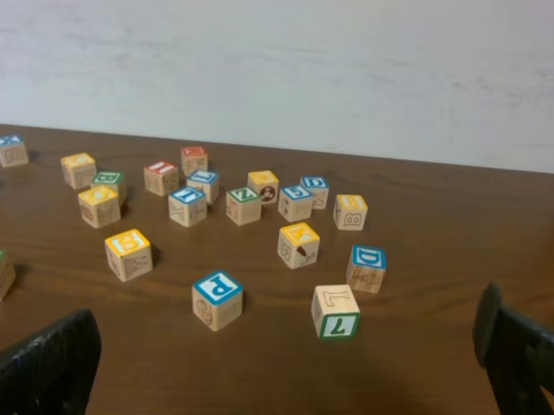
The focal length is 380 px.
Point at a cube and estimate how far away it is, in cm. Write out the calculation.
Location: (335, 309)
Edges: (335, 285), (335, 339)
Size in the image = 339 - 285 = 54 px
Physical size: about 4.3 cm
Depth = focal length * physical size / size in the image = 380 * 4.3 / 54 = 30.3 cm
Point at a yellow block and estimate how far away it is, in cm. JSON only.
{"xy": [129, 241], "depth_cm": 33.2}
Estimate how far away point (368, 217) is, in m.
0.47
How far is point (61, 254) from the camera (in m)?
0.35
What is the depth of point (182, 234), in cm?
39.8
